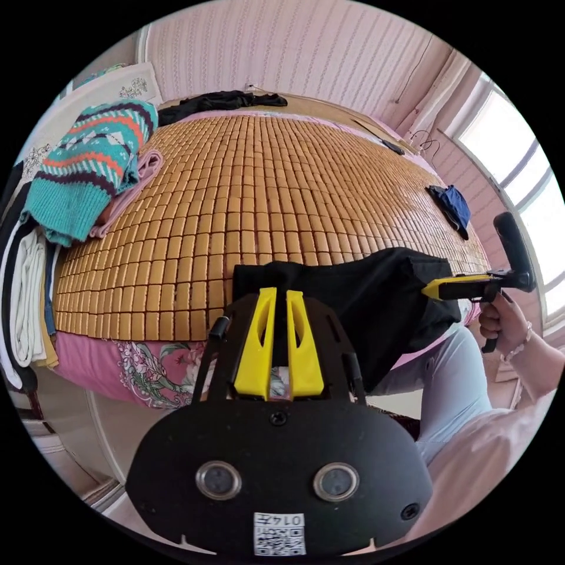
range to point (147, 379)	7 in
distance camera to point (345, 240)	13 in
lens-to-point (176, 169) distance	13 in
point (232, 295)-point (206, 414) closer to camera	point (206, 414)
viewer distance to point (306, 159)	17 in
